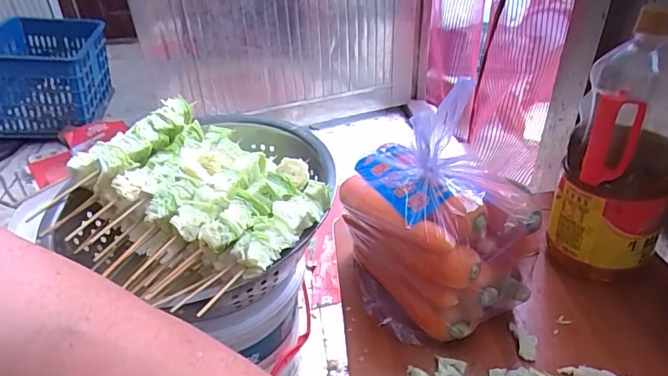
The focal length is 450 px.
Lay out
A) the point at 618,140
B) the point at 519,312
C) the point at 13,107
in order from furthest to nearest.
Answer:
the point at 13,107 → the point at 519,312 → the point at 618,140

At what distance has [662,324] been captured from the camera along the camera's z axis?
46.2 centimetres

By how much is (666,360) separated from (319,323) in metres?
0.532

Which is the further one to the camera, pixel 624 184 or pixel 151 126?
pixel 151 126

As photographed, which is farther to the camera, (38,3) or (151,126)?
(38,3)

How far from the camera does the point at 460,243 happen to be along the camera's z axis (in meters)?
0.414

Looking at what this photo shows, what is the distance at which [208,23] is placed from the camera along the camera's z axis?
1.076 metres

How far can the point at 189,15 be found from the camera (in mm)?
1018

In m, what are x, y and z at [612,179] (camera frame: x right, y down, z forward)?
(0.281, -0.008, 0.454)

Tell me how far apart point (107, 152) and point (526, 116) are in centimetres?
173.0

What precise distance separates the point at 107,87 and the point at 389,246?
132.3 centimetres

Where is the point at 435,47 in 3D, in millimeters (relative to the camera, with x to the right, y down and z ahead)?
(349, -484, 1550)

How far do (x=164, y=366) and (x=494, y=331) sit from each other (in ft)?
1.244

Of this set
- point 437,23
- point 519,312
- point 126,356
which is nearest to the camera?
point 126,356

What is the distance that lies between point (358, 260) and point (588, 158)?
0.285 m

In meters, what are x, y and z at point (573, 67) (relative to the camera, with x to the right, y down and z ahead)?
(0.353, -0.178, 0.665)

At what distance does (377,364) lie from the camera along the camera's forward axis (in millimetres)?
458

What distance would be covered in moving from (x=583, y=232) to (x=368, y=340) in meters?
0.262

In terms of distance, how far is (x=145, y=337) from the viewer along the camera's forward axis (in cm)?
19.6

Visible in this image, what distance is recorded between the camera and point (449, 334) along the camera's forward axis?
453 mm

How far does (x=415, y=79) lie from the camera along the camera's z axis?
1.612 metres

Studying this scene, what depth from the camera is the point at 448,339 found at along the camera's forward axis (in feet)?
1.495

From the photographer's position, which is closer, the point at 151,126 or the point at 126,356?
the point at 126,356
